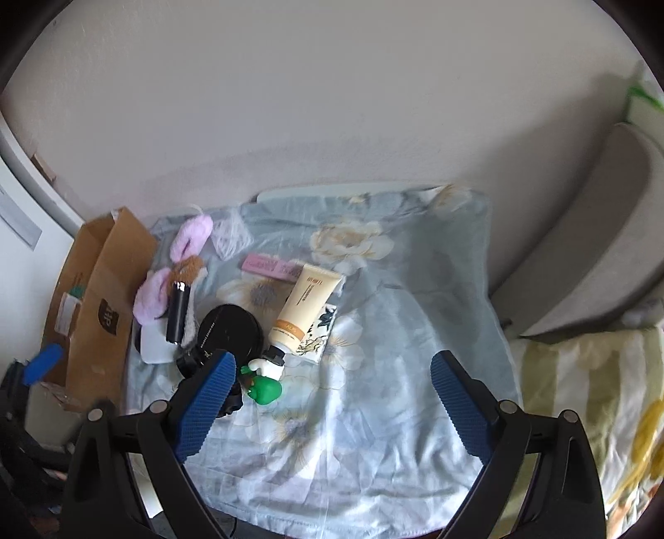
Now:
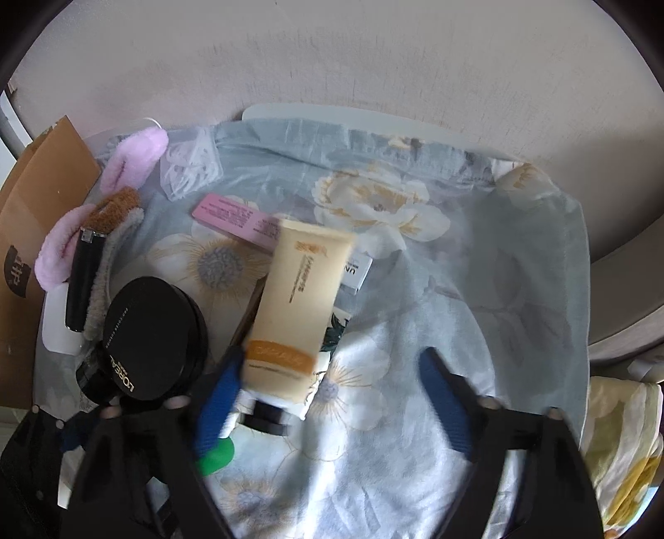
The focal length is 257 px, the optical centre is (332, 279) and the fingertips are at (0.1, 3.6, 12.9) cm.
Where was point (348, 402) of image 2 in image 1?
[342, 355]
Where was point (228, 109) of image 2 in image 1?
[246, 195]
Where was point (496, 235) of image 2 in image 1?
[430, 243]
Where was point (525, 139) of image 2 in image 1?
[441, 169]
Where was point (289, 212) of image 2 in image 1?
[298, 258]
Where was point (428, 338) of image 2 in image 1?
[381, 312]
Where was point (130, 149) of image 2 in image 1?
[192, 232]
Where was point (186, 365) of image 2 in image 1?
[252, 348]
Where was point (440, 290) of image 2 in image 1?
[388, 286]
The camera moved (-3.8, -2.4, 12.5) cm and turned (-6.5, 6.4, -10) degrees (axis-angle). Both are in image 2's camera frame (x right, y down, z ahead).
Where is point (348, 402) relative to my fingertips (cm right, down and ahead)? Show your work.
Same point in image 1: (342, 355)
Lens distortion: too large to triangulate
Depth by eye ~ 13.0 cm
Right of the camera ~ 0.9 cm
Down from the camera ~ 6.8 cm
Offset = (right, down, depth) - fingertips = (0.9, 6.8, 13.0) - (0.1, 3.6, 12.9) = (0.8, 3.2, 0.1) cm
Would closing now pinch that exact spot? no
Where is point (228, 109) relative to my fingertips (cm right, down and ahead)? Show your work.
Same point in image 1: (246, 195)
Lens distortion: too large to triangulate
Depth by eye ~ 18.1 cm
Right of the camera ~ -9.5 cm
Down from the camera ~ -15.5 cm
Offset = (right, down, depth) - fingertips = (-9.5, -15.5, 18.1) - (0.1, 3.6, 12.9) = (-9.6, -19.1, 5.2) cm
Would closing now pinch that exact spot? no
